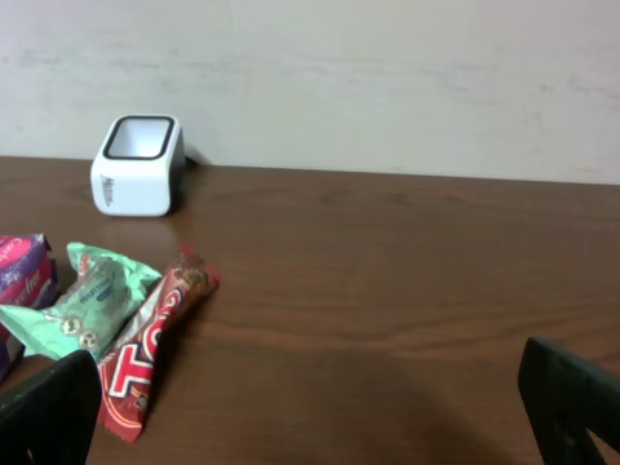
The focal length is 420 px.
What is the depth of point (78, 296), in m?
0.30
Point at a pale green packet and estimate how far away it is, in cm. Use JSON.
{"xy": [80, 322], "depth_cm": 28.3}
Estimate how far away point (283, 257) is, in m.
0.42
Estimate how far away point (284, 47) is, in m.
0.53
